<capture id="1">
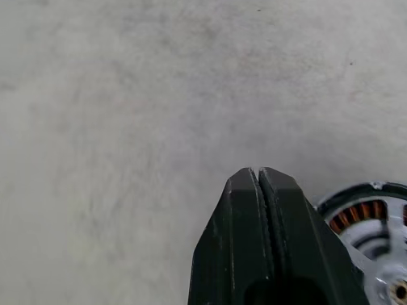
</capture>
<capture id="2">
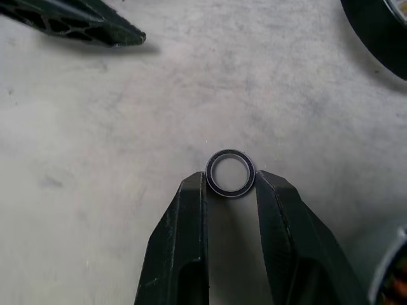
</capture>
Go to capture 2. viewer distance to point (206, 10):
13.9 cm
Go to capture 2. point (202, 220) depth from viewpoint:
6.8 cm
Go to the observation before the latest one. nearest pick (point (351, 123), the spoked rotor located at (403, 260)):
the spoked rotor located at (403, 260)
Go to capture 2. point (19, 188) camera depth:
10.5 cm
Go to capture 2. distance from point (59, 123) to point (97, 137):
2.0 cm
